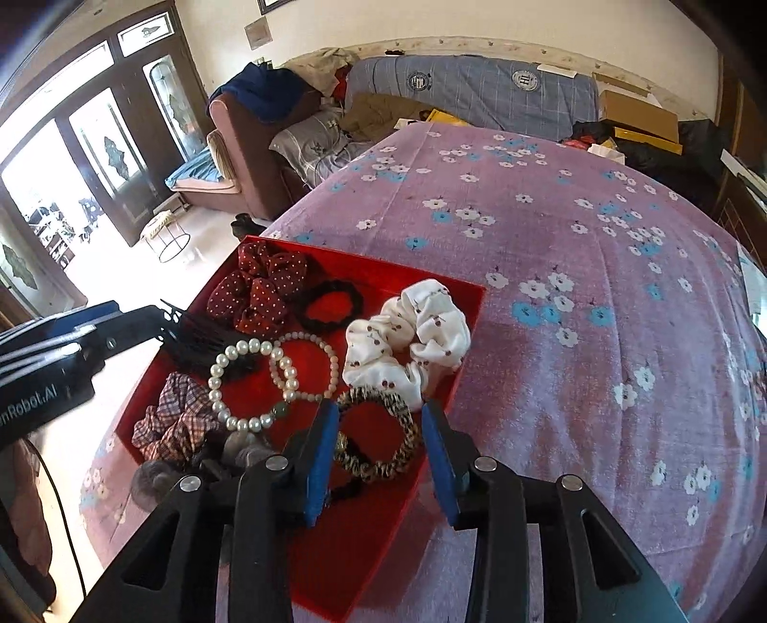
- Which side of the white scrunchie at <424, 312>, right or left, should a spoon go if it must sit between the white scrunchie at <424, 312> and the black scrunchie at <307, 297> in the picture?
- left
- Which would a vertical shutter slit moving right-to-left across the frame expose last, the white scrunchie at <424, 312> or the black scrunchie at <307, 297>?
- the black scrunchie
